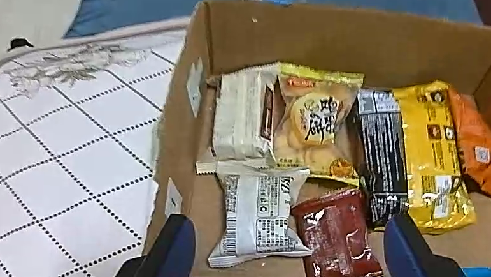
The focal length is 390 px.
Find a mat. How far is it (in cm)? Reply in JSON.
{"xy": [30, 170], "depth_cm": 31.2}
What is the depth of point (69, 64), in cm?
41.3
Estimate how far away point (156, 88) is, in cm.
39.3
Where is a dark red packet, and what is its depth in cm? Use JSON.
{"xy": [336, 237], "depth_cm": 31.3}
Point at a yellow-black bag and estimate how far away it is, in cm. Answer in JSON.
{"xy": [419, 157], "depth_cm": 33.8}
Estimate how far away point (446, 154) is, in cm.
33.8
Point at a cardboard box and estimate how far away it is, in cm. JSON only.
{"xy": [221, 43], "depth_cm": 37.8}
